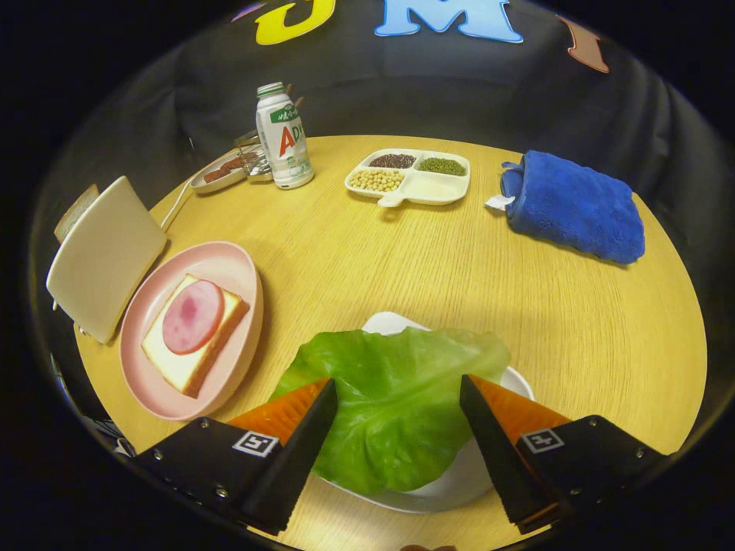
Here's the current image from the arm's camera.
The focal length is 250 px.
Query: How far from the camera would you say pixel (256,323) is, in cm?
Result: 19.2 cm
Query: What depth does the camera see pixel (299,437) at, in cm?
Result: 8.4 cm
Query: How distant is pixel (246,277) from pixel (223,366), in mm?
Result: 107 mm
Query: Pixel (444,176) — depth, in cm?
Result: 32.1 cm
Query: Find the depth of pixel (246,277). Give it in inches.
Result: 9.6 in
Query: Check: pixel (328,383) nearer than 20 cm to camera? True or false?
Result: true
